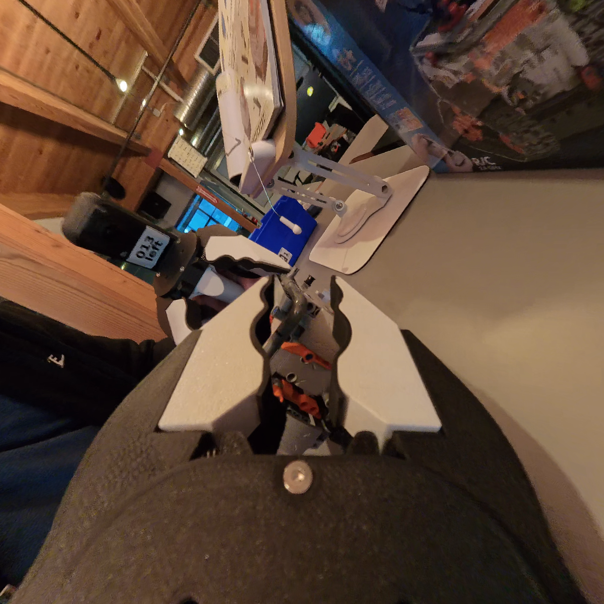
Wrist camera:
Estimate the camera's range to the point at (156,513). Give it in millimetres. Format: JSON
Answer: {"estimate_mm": 45}
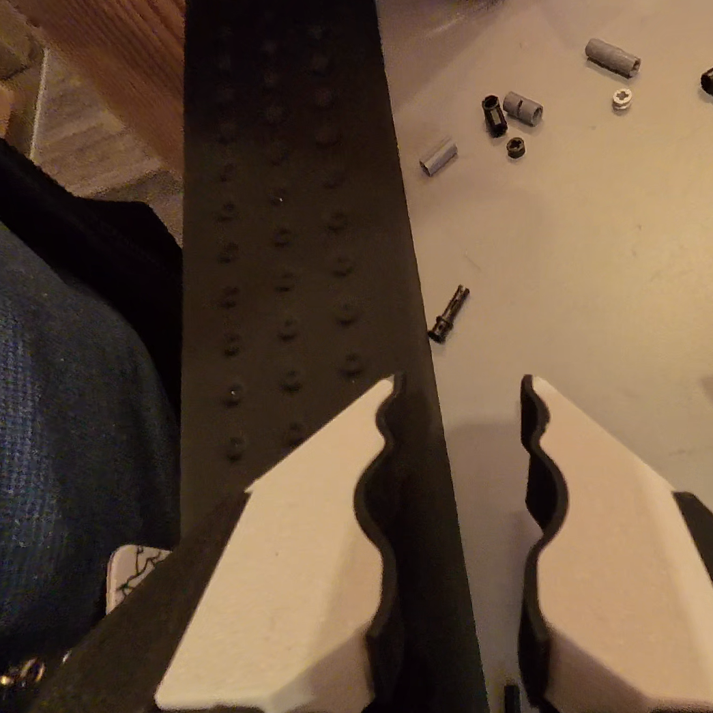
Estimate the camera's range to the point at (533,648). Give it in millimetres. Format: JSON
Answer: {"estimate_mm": 67}
